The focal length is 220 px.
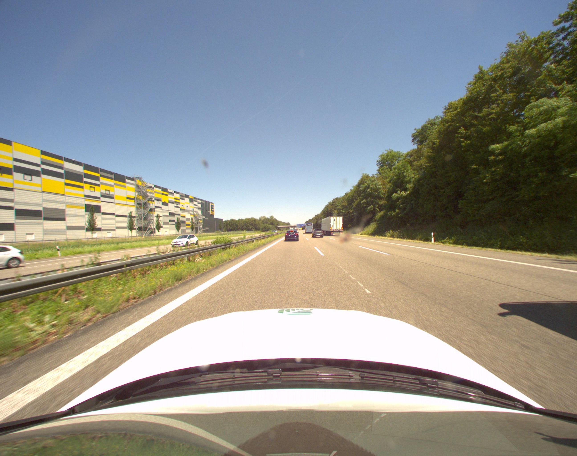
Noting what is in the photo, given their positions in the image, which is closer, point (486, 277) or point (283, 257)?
point (486, 277)

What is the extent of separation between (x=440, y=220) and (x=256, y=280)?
26.6 meters

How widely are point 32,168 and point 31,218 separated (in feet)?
48.4

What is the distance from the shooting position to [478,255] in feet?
36.7

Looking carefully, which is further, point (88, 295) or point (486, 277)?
point (486, 277)

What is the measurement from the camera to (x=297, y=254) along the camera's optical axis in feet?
42.8

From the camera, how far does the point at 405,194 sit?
32652 mm

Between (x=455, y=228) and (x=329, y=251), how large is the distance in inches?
612

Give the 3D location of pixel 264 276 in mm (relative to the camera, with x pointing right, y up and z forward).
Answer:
(-920, -1615, 7032)

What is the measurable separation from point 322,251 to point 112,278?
1155 cm

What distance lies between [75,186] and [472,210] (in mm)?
109211

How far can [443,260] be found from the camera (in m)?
9.84

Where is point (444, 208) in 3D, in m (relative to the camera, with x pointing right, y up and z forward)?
(17.62, 2.04, 25.09)

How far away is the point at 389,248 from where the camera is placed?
16.4 metres

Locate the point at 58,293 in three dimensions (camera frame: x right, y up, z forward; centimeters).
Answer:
(-534, -151, 492)

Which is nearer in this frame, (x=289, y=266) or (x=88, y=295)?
(x=88, y=295)

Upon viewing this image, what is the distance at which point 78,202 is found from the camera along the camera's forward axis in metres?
76.6

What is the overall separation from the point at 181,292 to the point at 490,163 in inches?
1073

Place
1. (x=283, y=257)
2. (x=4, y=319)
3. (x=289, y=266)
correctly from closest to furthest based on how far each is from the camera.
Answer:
(x=4, y=319) → (x=289, y=266) → (x=283, y=257)

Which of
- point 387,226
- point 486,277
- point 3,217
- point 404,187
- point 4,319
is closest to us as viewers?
point 4,319

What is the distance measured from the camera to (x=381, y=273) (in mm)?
7338

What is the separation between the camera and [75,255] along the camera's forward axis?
900 inches

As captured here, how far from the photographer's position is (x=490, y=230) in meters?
16.4
